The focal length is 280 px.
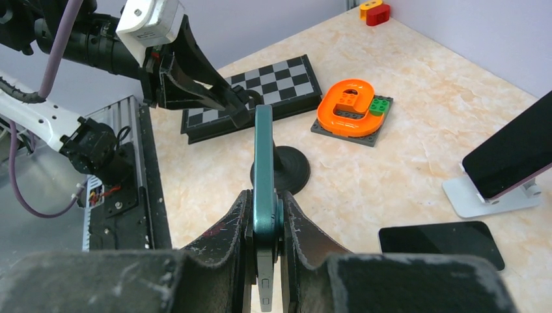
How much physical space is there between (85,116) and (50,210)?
0.31 metres

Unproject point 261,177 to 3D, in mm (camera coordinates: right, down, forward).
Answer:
(-6, 7, 106)

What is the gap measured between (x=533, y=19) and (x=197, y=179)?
654 mm

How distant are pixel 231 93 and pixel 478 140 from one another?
424mm

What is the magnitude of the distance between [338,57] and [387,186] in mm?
390

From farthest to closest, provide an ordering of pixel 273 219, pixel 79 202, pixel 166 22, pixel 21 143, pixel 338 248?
1. pixel 21 143
2. pixel 79 202
3. pixel 166 22
4. pixel 273 219
5. pixel 338 248

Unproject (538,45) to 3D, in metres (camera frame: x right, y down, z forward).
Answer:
(0.442, -0.189, 0.470)

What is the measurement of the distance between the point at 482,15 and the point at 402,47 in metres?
0.17

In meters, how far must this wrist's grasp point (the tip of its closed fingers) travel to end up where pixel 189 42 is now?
0.25

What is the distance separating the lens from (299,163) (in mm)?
519

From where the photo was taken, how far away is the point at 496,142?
0.36 m

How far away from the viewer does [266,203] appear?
101mm

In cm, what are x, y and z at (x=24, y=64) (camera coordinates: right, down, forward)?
(-60.6, -22.5, 67.0)

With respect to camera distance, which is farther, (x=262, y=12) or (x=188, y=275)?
(x=262, y=12)

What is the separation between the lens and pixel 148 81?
0.30m

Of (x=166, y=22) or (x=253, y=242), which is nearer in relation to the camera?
(x=253, y=242)

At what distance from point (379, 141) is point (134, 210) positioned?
495mm

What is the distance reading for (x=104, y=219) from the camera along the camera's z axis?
555 millimetres

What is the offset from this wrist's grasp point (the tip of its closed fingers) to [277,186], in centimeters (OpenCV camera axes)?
(0.6, 3.0, 35.1)

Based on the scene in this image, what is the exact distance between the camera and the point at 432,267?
33mm

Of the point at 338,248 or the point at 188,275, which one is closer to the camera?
the point at 188,275

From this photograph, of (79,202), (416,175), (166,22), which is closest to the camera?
(166,22)

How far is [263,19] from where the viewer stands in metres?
0.82

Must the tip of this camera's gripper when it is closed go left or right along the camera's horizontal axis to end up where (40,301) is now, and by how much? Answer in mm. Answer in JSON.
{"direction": "left", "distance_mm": 22}

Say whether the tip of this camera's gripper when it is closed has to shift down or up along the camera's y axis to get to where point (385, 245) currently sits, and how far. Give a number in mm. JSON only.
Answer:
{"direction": "down", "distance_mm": 105}

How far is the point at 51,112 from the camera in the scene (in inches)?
18.82

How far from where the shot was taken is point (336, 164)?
51.7 cm
